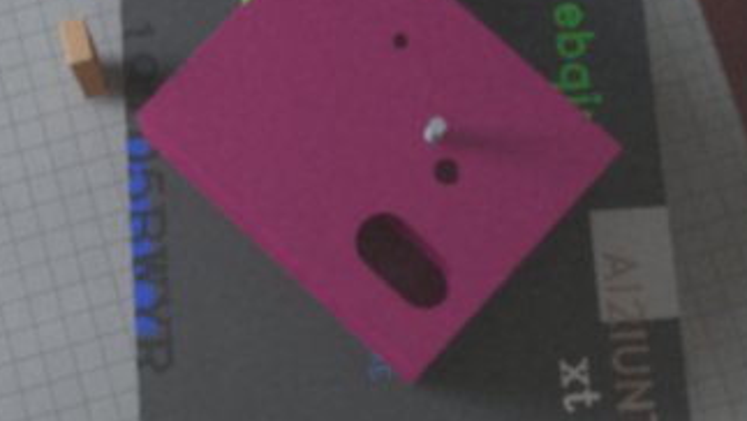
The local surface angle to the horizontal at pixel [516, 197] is 0 deg.
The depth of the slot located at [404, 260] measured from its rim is 4.4 cm.
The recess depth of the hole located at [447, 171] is 1.0 cm.
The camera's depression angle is 81 deg.
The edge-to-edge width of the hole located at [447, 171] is 1.5 cm.
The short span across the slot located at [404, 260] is 3.2 cm.
